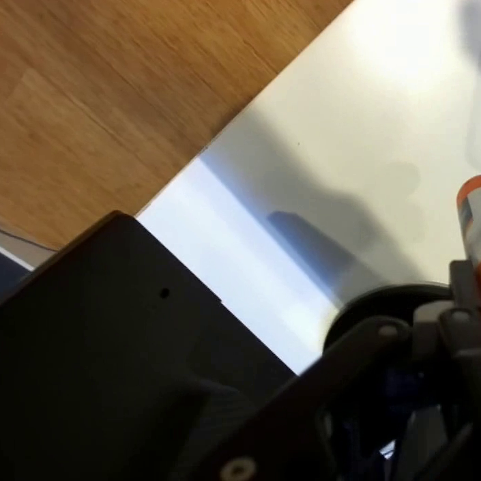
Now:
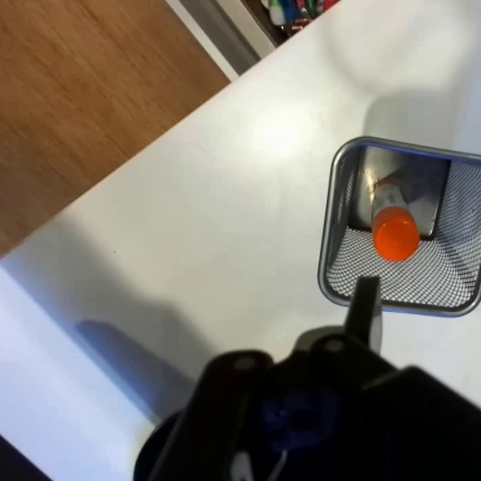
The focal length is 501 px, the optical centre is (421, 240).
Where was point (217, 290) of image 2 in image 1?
[394, 180]
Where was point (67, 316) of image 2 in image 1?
[260, 208]
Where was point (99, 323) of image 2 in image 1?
[288, 215]
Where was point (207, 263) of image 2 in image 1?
[385, 153]
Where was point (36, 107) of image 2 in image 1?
[180, 16]
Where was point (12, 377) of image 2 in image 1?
[219, 263]
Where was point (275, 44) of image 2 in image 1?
out of view
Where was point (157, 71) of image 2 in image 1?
out of view
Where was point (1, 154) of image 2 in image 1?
[157, 66]
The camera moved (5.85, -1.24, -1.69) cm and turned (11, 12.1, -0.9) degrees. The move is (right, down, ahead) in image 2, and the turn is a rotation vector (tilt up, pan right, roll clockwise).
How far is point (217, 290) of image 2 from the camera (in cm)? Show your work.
Match in image 1: (394, 180)
Lens distortion: small
Without the rotation = (394, 180) rotated by (-11, -12.1, 0.9) degrees = (285, 275)
Parallax in x = 285 − 217 = 68 px
Pixels from centre = 285 − 421 = -136 px
Depth = (focal length × move right − pixels from centre × move ahead) / parallax = (501 × 5.85 − (-136) × (-1.69)) / 68 = (2930.85 − 229.84) / 68 = 2701.01 / 68 = 39.7 cm
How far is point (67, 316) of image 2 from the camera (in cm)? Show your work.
Match in image 1: (260, 208)
Lens distortion: small
Without the rotation = (260, 208) rotated by (-11, -12.1, 0.9) degrees = (131, 303)
Parallax in x = 131 − 67 = 64 px
Pixels from centre = 131 − 421 = -290 px
Depth = (focal length × move right − pixels from centre × move ahead) / parallax = (501 × 5.85 − (-290) × (-1.69)) / 64 = (2930.85 − 490.1) / 64 = 2440.75 / 64 = 38.1 cm
